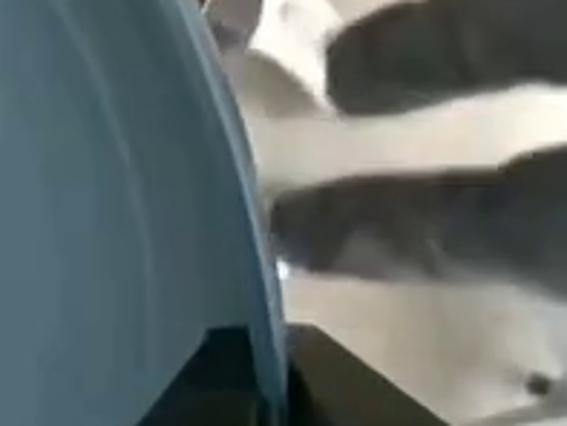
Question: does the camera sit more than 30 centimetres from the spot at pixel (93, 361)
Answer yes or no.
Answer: no

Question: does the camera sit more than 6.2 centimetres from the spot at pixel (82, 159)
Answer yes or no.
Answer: yes

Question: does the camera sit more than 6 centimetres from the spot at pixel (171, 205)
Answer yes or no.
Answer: yes

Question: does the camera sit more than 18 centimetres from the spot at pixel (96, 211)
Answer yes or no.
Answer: no

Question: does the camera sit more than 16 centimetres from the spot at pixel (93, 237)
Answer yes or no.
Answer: no

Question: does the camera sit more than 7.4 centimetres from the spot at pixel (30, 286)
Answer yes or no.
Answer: yes

